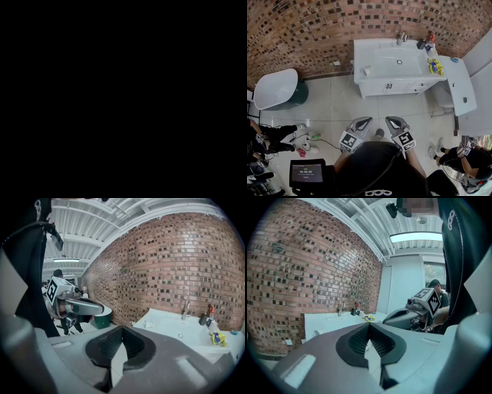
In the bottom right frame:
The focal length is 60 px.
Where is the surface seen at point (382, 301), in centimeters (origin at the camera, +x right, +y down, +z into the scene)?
(42.3, 22.3, 196.2)

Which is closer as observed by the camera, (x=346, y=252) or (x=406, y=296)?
(x=346, y=252)

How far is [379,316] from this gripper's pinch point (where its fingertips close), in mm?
1320

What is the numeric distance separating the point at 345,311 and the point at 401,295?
62.11 inches

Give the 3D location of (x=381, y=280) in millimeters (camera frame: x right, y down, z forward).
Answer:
(410, -553, 2072)

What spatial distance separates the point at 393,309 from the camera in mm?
1714

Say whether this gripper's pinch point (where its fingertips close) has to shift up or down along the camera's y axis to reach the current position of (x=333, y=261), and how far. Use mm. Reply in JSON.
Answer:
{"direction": "up", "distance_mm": 565}

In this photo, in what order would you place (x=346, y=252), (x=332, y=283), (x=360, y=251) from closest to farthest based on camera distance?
(x=332, y=283) < (x=346, y=252) < (x=360, y=251)

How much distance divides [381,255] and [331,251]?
5.102ft

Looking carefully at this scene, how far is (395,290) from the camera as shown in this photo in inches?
69.14

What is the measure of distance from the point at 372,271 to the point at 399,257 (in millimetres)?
1212

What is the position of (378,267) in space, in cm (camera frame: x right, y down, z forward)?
(28.5, -94.8, 183.3)

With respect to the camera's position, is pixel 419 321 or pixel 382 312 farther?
pixel 382 312

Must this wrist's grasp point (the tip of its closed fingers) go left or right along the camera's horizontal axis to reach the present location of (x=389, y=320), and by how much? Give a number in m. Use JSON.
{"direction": "right", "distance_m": 0.050}

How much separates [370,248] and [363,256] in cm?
43.0

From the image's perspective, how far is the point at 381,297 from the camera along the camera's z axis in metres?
1.992

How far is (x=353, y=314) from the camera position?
1036mm

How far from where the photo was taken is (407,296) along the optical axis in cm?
153.9

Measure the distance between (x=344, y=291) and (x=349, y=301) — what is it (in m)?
0.223

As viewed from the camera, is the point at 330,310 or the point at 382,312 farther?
the point at 382,312

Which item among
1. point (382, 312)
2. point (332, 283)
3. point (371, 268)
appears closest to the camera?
point (332, 283)

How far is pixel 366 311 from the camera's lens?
1.574m

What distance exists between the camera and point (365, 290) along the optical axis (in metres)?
1.422

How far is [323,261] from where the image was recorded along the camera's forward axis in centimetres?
58.5

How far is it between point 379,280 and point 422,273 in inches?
54.95

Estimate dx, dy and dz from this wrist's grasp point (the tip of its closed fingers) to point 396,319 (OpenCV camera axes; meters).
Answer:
(0.065, 0.016, 0.036)

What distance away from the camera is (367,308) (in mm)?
1583
